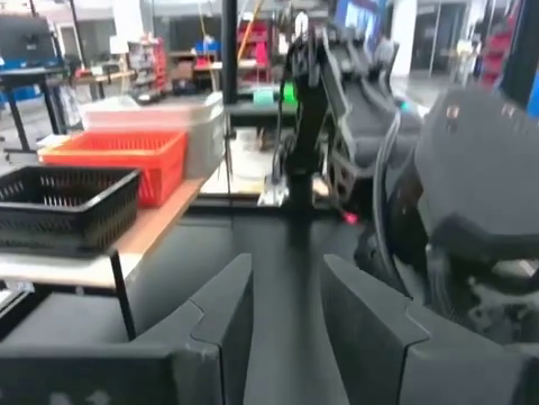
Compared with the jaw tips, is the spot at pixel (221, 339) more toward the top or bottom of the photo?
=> Bottom
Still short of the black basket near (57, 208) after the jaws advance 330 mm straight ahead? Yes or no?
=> No
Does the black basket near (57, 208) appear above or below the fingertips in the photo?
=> Above
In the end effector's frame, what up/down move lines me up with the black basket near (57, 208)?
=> Down: 52 mm
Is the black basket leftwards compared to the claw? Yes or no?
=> Yes
